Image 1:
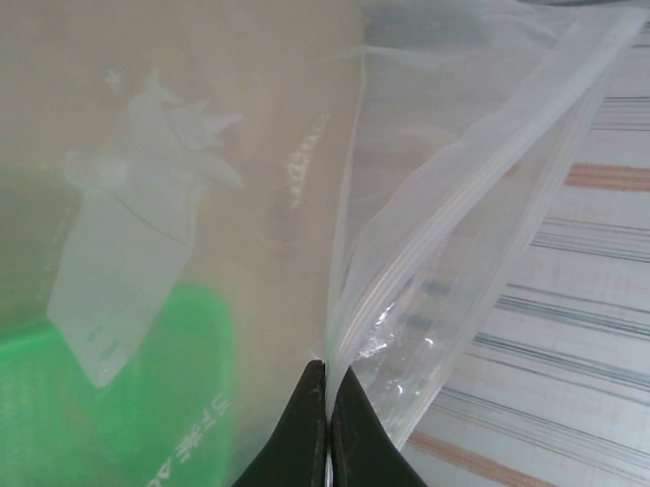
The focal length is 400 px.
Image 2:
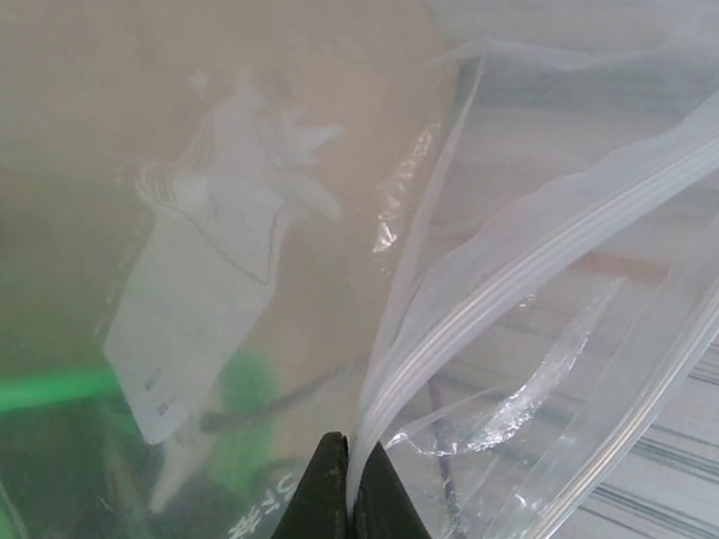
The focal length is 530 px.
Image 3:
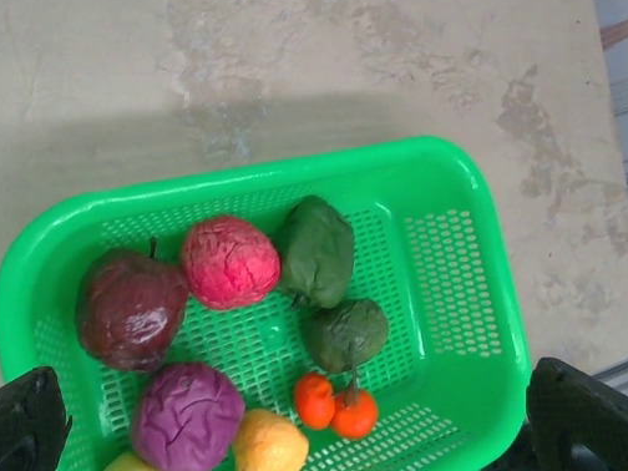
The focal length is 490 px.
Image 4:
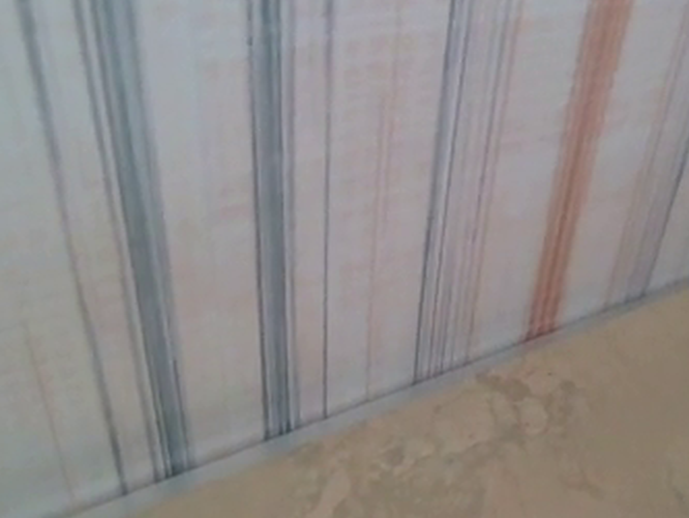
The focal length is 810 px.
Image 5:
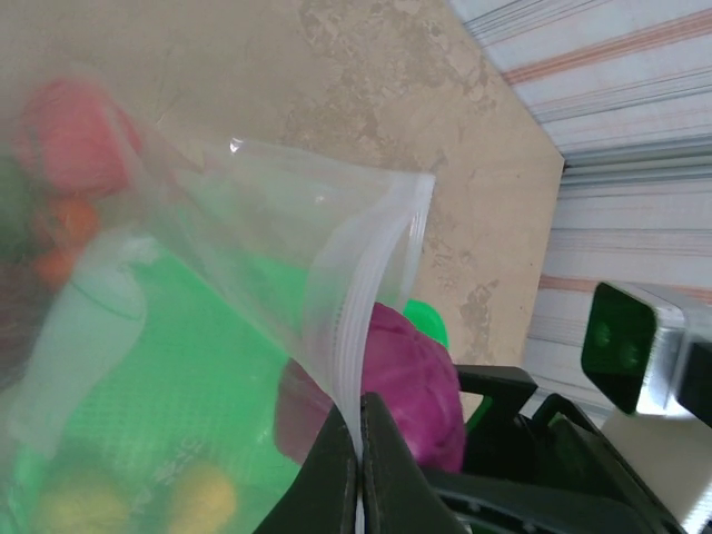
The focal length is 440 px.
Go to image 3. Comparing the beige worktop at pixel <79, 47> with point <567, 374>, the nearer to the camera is point <567, 374>.
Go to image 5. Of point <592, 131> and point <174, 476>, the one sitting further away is point <592, 131>.
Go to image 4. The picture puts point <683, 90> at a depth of 67cm.
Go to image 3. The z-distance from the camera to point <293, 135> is 45cm.
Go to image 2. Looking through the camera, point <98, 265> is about 36cm away.
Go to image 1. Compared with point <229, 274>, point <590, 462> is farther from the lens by 11cm.
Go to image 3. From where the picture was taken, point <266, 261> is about 34cm away.
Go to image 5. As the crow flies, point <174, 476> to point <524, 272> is 67cm.
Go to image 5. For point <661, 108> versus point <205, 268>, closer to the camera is point <205, 268>.
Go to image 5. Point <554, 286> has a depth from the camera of 88cm.
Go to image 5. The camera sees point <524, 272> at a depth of 80cm.
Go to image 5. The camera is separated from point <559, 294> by 87cm.
